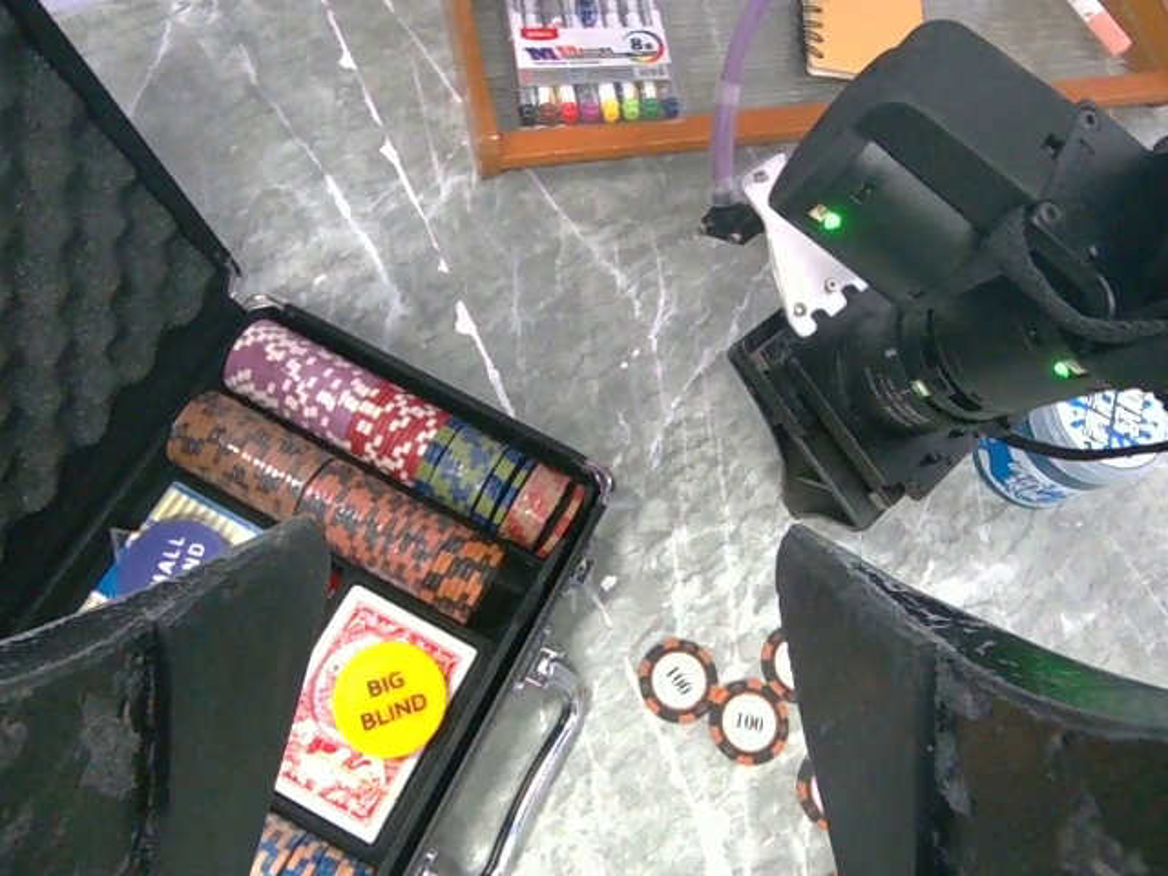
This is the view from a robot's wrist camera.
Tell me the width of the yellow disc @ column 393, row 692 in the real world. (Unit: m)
0.048 meters
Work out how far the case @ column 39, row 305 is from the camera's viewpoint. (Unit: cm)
30.7 centimeters
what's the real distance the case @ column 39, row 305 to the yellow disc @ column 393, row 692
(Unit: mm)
211 millimeters
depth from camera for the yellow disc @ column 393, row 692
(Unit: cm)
34.0 centimeters
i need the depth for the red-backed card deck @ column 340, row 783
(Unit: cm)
33.4 centimeters
